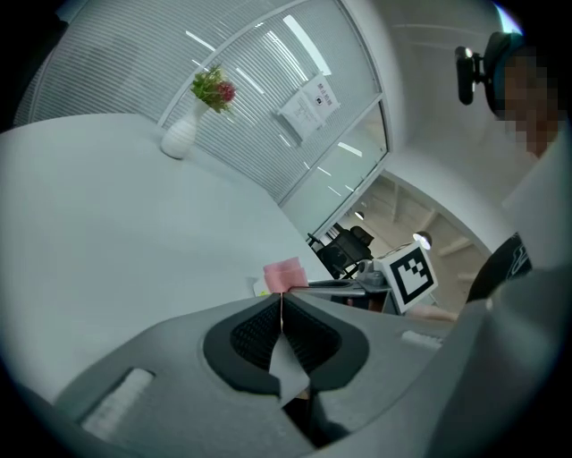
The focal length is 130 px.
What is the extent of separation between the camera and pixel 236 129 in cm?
73.4

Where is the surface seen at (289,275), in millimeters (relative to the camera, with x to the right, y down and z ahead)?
(6, 72, 191)

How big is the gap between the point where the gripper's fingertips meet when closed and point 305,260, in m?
0.372

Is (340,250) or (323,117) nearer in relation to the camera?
(323,117)

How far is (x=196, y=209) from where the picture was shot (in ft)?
0.853

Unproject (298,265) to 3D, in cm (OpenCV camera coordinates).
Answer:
(1.9, 5.7, 19.6)

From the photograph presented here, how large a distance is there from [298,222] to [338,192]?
701 millimetres

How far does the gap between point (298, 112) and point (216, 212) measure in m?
0.999

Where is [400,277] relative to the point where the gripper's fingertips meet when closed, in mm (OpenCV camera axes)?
(120, 3, 7)

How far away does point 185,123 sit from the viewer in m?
0.306

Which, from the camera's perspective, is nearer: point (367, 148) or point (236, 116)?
point (236, 116)

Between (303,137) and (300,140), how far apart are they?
3.7 centimetres

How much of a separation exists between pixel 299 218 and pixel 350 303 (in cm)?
167.1

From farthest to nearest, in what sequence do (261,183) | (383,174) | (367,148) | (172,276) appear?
(383,174)
(367,148)
(261,183)
(172,276)

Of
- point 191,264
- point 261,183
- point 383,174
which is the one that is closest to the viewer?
point 191,264

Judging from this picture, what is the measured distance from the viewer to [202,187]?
353 mm

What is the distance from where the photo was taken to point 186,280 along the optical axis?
14.1cm

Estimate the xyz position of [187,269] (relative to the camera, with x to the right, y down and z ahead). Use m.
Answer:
(-0.131, 0.057, 0.153)

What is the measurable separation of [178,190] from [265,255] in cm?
25.9

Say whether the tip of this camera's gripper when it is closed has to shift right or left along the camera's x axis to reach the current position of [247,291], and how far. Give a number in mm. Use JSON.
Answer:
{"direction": "left", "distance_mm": 69}

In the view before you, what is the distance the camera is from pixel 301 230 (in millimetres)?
1938

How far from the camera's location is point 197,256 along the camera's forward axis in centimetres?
18.3

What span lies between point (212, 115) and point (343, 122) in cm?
113.9

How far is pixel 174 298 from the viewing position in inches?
4.51

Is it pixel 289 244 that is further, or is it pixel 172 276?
pixel 289 244

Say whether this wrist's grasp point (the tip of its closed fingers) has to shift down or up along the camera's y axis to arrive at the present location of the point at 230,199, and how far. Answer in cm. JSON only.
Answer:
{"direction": "up", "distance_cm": 14.4}

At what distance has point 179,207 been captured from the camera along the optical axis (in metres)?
0.226
